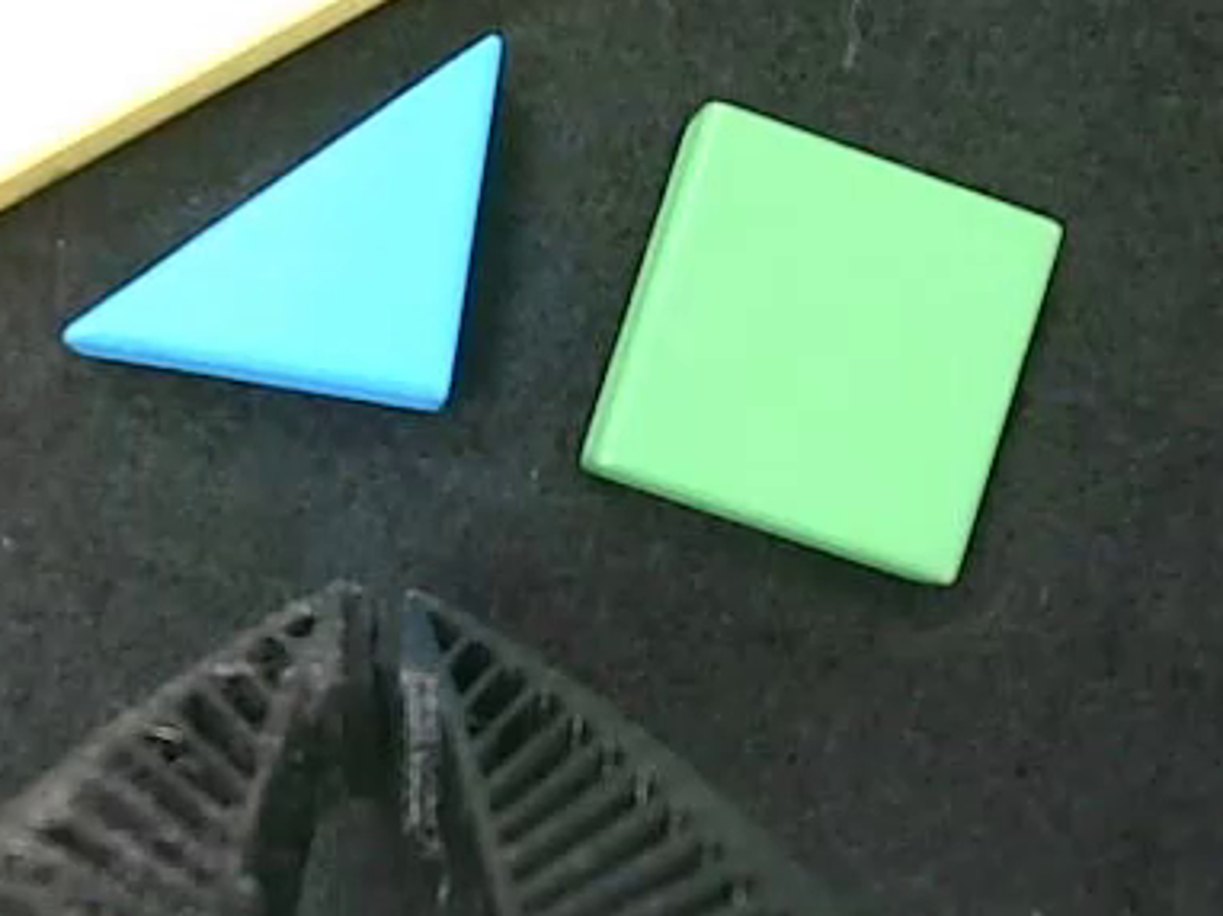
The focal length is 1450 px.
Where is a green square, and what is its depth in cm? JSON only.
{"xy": [827, 341], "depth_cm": 13.0}
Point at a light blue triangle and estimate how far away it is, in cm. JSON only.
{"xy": [334, 264], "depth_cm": 12.8}
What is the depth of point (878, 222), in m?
0.13
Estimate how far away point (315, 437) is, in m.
0.13
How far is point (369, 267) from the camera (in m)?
0.13
